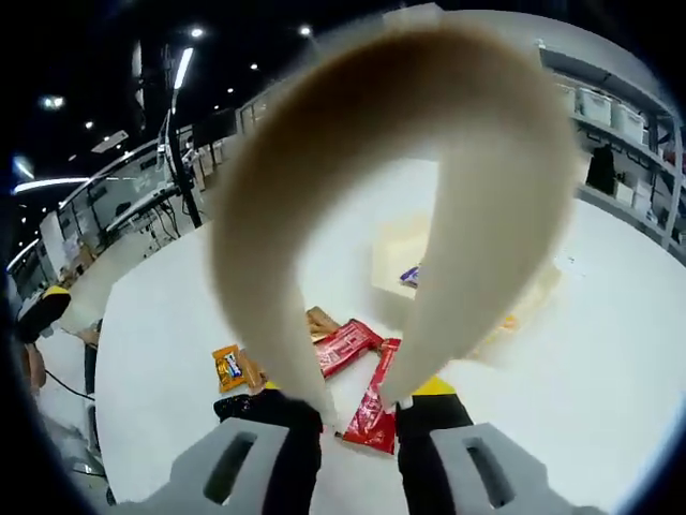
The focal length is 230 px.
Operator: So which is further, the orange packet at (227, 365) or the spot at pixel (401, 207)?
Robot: The spot at pixel (401, 207) is the farther one.
